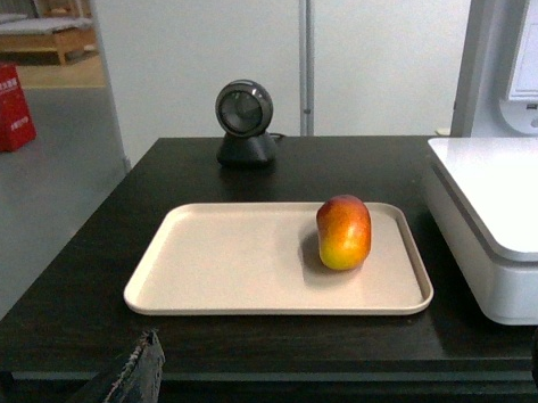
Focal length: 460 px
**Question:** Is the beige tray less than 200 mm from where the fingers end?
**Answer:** no

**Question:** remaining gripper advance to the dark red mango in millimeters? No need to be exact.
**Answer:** About 335 mm, forward only.

